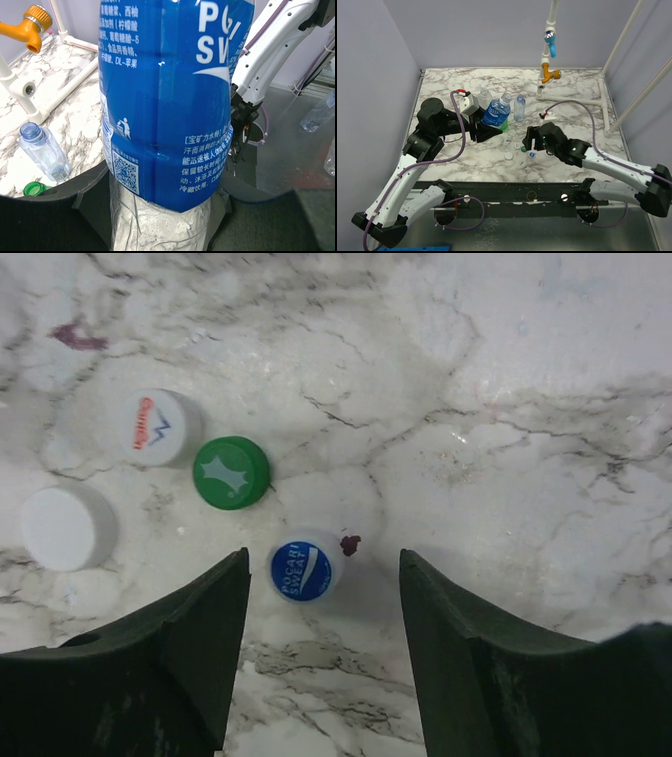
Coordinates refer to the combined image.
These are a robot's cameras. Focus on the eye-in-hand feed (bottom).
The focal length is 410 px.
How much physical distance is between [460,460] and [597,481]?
0.051 metres

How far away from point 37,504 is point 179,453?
0.073 meters

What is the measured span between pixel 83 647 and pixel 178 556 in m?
0.118

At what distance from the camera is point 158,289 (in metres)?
0.167

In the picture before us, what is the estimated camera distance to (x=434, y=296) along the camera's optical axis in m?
0.152

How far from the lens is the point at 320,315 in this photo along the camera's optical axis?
0.521 feet

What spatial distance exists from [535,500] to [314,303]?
0.114 metres

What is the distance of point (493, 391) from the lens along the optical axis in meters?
0.154

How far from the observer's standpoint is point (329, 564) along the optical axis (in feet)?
0.507

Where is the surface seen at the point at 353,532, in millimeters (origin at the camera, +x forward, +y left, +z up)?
(171, -6, -10)

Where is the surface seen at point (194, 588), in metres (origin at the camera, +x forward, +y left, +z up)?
(0.109, 0.038, -0.021)

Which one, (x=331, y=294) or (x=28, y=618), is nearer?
(x=331, y=294)

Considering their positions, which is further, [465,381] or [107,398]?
[107,398]

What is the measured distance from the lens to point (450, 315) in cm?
15.2

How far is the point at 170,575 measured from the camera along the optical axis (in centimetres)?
18.7

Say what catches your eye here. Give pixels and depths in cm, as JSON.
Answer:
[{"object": "marble tabletop", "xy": [546, 411], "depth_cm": 15.2}, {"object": "blue-printed cap", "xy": [301, 571], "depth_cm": 15.6}, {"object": "plain white cap", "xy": [67, 528], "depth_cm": 18.0}, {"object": "logo-marked white cap", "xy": [159, 427], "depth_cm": 16.3}, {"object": "green cap", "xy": [232, 472], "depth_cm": 16.1}]

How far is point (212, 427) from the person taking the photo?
0.173 m

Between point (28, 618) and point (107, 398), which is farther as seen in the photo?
point (28, 618)
